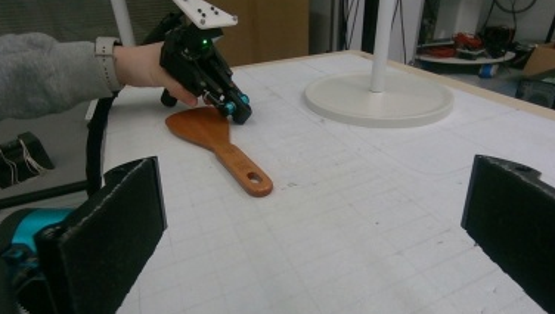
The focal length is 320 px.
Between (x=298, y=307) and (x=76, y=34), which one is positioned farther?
(x=76, y=34)

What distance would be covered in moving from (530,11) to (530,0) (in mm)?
95

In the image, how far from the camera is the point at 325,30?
242.4cm

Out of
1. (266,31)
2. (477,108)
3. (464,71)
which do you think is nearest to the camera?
(477,108)

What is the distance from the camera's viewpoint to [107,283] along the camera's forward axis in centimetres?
6.5

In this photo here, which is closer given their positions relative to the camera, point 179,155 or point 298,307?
point 298,307

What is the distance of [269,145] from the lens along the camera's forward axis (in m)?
0.363

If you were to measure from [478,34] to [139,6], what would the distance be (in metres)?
3.173

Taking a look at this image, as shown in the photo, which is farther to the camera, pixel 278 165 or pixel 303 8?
pixel 303 8

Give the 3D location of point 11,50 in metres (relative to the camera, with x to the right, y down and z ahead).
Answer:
(-0.315, -0.126, 0.378)

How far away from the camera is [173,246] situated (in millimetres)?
232

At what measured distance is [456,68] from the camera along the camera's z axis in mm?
3051

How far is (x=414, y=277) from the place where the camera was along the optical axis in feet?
0.652

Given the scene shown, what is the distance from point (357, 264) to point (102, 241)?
0.179 meters

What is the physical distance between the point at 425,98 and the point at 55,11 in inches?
106.07

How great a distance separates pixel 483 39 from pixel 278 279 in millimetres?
3814

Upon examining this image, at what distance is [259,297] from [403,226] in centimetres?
11.9

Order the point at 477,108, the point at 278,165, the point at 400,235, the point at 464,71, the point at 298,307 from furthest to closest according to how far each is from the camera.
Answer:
the point at 464,71 → the point at 477,108 → the point at 278,165 → the point at 400,235 → the point at 298,307

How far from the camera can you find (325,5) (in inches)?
93.62

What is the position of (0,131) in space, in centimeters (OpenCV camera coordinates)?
(-185.1, -16.8, 213.6)

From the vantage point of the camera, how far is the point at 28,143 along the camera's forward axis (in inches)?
61.23

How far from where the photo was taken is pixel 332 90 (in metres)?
0.482

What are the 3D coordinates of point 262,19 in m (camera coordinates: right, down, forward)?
(-0.090, -0.804, 1.871)
